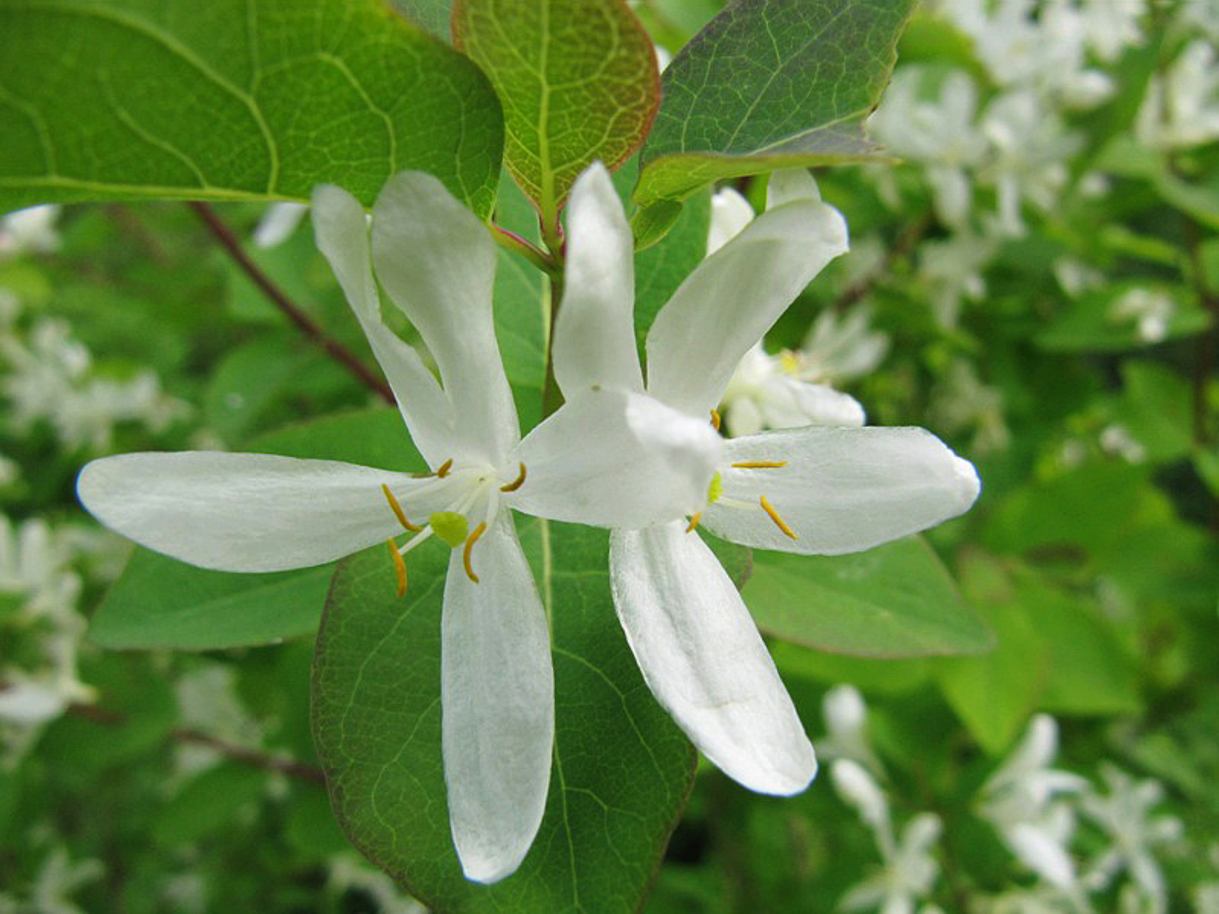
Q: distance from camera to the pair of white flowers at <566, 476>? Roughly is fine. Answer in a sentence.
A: The pair of white flowers at <566, 476> appears at a camera distance of 63 millimetres.
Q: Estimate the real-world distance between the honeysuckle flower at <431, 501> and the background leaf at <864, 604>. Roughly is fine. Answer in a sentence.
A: Measured in 3D, the distance from the honeysuckle flower at <431, 501> to the background leaf at <864, 604> is 32 millimetres.
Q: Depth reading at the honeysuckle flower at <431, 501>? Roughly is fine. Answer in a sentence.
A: The distance from the camera to the honeysuckle flower at <431, 501> is 67 millimetres.
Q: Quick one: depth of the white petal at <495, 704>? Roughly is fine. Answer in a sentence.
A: The white petal at <495, 704> is at a depth of 64 millimetres.
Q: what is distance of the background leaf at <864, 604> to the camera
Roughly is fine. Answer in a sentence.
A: In this image, the depth of the background leaf at <864, 604> is roughly 87 millimetres.
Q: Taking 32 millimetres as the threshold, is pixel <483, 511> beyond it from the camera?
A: Yes
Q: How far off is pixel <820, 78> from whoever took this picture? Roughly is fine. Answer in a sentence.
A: Along the camera's viewing axis, pixel <820, 78> is 66 millimetres out.
